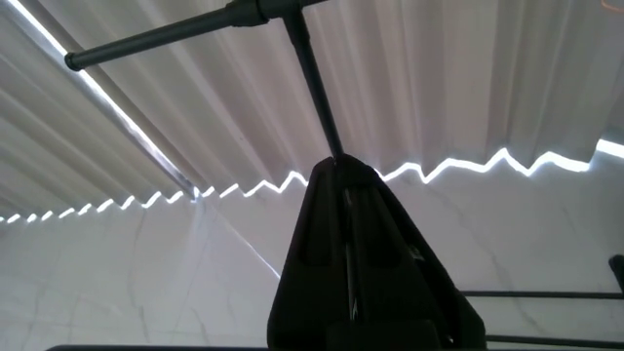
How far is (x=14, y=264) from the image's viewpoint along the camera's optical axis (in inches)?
74.77

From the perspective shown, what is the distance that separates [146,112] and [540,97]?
1515 millimetres

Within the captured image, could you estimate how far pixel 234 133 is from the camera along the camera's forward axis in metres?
1.404

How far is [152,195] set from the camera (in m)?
1.827

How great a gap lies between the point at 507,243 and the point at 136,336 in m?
1.591

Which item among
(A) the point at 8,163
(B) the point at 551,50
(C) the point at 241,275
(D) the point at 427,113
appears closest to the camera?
(B) the point at 551,50

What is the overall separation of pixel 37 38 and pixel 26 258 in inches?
59.62

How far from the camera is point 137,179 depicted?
1717 mm

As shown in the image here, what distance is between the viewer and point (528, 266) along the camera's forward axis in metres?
1.104

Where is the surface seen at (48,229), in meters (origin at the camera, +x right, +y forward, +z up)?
(-1.694, 1.981, -0.322)

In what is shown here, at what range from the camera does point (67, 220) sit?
1969 millimetres

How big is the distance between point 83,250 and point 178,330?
0.895 meters

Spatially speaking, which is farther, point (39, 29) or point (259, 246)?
point (259, 246)

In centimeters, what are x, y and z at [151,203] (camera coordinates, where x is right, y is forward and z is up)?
(-94.1, 183.1, -14.2)

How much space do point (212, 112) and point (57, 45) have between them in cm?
56.1

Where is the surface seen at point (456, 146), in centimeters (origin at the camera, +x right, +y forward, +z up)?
(62.5, 137.2, 14.0)

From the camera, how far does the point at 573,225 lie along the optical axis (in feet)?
3.721

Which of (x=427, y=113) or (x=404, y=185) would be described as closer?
(x=427, y=113)

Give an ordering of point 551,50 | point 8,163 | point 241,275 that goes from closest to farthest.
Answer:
point 551,50 → point 241,275 → point 8,163

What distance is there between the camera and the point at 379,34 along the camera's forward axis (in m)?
0.994

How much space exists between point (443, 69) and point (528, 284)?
0.791 m

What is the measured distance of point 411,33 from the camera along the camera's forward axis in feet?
3.219

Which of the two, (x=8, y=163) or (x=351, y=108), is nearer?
(x=351, y=108)
